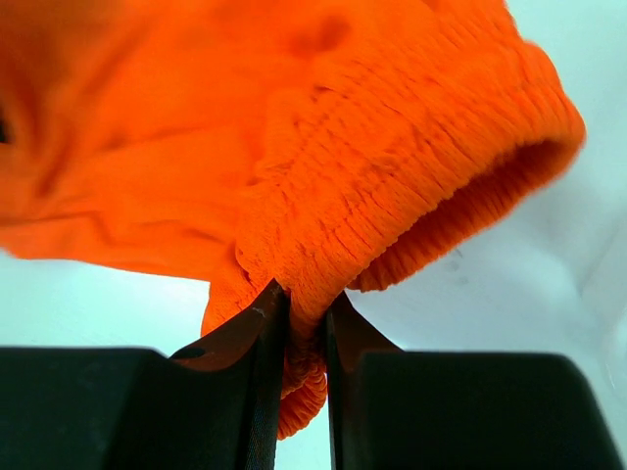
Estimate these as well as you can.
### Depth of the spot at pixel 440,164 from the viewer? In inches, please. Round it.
4 in

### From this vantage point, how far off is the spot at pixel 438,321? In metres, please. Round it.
0.31 m

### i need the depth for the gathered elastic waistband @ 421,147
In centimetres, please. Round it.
10 cm

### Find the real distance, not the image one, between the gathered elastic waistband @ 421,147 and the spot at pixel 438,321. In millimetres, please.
235 mm

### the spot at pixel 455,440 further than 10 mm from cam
yep

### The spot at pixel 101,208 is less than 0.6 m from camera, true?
yep

